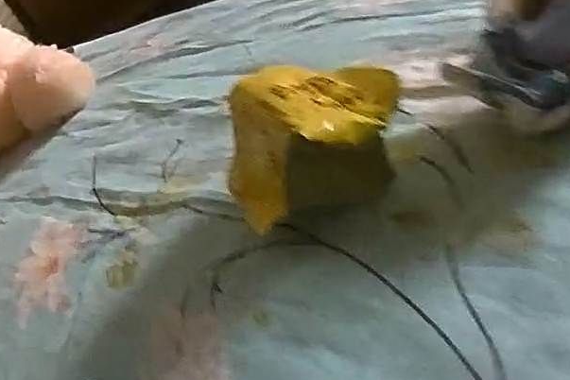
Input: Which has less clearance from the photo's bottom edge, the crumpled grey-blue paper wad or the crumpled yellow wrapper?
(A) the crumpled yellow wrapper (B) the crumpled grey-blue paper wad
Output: A
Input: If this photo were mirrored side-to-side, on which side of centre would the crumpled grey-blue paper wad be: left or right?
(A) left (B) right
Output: A
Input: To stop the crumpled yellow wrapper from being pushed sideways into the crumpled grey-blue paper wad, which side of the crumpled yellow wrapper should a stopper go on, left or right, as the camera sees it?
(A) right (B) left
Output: A
